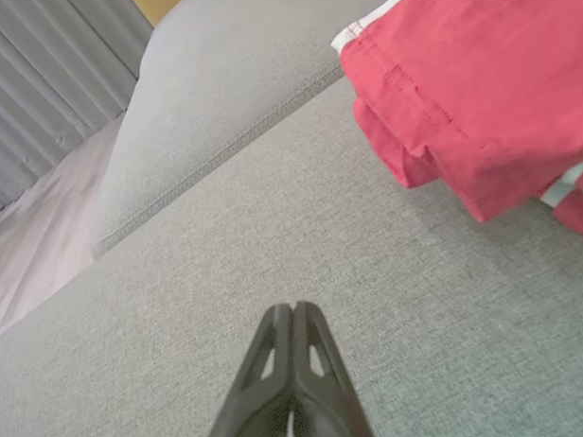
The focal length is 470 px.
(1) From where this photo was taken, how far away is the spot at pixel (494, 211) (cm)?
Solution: 14.9 centimeters.
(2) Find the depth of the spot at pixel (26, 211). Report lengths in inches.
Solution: 122.2 inches.
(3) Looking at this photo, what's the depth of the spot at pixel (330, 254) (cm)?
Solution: 22.1 centimeters.
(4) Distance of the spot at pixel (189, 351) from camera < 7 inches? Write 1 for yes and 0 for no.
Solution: 0
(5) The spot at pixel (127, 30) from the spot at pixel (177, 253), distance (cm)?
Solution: 364.9 centimeters.
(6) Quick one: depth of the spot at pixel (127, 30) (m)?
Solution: 3.514 meters.
